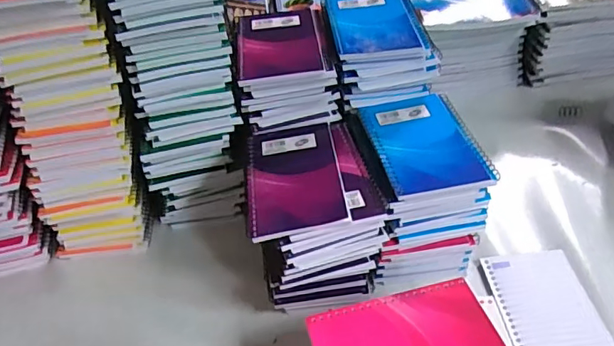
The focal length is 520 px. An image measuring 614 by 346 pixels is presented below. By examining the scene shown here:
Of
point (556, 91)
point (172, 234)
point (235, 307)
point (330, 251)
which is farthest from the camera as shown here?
point (556, 91)

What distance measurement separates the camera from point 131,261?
0.533 m

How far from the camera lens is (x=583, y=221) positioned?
540 millimetres

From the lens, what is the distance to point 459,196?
439 millimetres

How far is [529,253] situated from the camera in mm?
499

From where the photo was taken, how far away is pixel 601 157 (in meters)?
0.597

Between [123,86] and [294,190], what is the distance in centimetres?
17.8

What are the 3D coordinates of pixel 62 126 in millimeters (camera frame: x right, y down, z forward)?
(-217, -41, 455)

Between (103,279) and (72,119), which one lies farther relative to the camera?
(103,279)

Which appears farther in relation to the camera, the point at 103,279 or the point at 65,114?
the point at 103,279

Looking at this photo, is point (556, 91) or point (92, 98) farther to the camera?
point (556, 91)

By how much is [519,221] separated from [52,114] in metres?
0.461

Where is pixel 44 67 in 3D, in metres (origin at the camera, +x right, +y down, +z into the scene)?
(-0.211, -0.085, 0.413)

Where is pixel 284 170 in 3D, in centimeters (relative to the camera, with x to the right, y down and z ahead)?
(-2.0, -0.2, 45.9)

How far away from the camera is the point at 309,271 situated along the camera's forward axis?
42.7 centimetres

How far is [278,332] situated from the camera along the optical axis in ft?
1.520

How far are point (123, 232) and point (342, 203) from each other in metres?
0.256

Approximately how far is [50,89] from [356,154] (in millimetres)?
269

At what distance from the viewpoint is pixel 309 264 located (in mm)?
420

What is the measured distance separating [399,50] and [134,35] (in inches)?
9.46

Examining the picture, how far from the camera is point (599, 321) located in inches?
17.53

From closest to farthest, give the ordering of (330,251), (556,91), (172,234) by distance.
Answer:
(330,251) < (172,234) < (556,91)

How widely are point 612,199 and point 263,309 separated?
1.270ft
